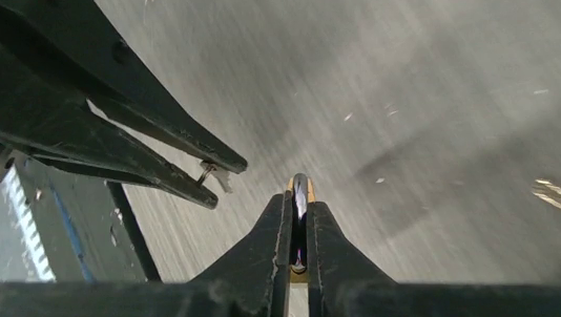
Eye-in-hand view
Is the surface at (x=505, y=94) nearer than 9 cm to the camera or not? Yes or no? no
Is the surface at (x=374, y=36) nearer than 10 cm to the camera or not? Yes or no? no
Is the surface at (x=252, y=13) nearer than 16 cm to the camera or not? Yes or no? no
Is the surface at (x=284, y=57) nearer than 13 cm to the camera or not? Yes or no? no
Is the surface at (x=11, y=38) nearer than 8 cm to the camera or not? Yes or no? no
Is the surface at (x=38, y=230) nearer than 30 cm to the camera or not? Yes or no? no
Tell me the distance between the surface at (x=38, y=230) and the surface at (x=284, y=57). 27.8 cm
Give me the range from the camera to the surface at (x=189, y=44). 28.2 cm
